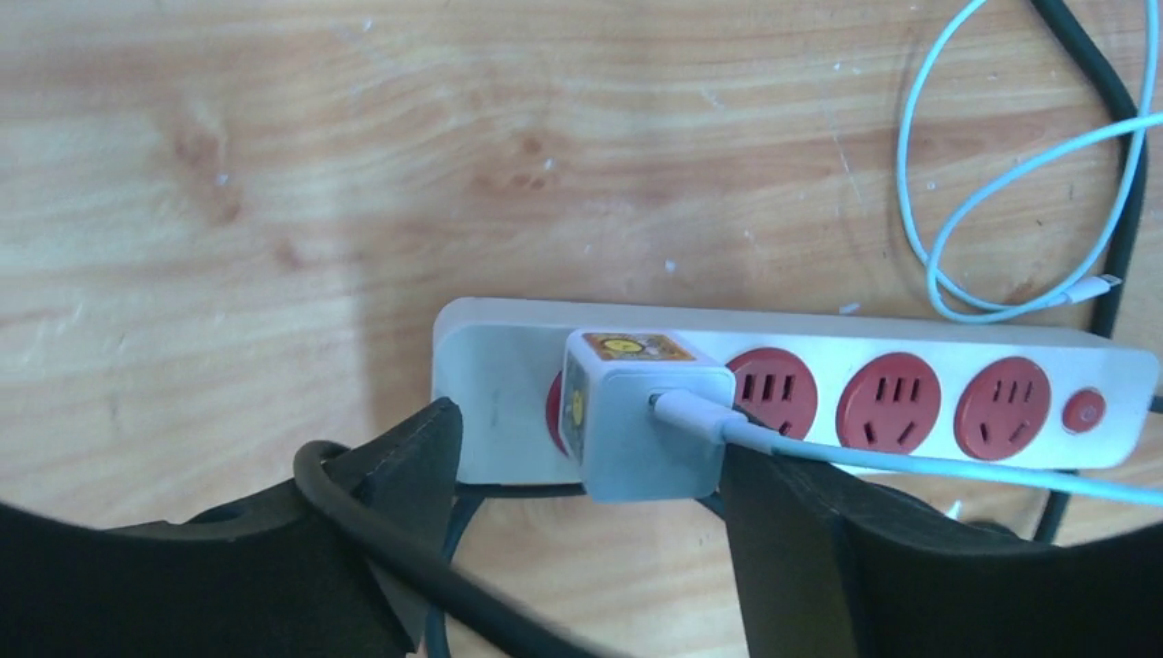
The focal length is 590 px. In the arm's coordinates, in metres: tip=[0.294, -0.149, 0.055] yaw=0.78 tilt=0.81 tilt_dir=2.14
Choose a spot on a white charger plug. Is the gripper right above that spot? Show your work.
White charger plug: pixel (643, 459)
Where the gripper would land: (589, 408)
Error right in the image ≈ 0.006 m
Error up in the image ≈ -0.005 m
Image right, in the arm's axes = (cos(yaw), sin(yaw)) = (cos(0.78), sin(0.78)) = (0.711, 0.703)
Image up, in the arm's axes = (-sin(yaw), cos(yaw)) = (-0.703, 0.711)
Move = error right * image right + error up * image up = 0.006 * (0.711, 0.703) + (-0.005) * (-0.703, 0.711) = (0.008, 0.001) m
Target = tip + move = (0.294, -0.149) + (0.008, 0.001) = (0.302, -0.148) m
Distance to move = sqrt(0.008^2 + 0.001^2) = 0.008 m
Lined up (within 0.02 m)? 0.008 < 0.02, so yes
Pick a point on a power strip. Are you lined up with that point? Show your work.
Power strip: pixel (1011, 373)
Where the gripper would land: (589, 408)
Error right in the image ≈ 0.143 m
Error up in the image ≈ 0.005 m
Image right, in the arm's axes = (cos(yaw), sin(yaw)) = (cos(0.78), sin(0.78)) = (0.711, 0.703)
Image up, in the arm's axes = (-sin(yaw), cos(yaw)) = (-0.703, 0.711)
Move = error right * image right + error up * image up = 0.143 * (0.711, 0.703) + 0.005 * (-0.703, 0.711) = (0.098, 0.104) m
Target = tip + move = (0.294, -0.149) + (0.098, 0.104) = (0.392, -0.045) m
Distance to move = sqrt(0.098^2 + 0.104^2) = 0.143 m
Lined up (within 0.02 m)? 0.143 >= 0.02, so no
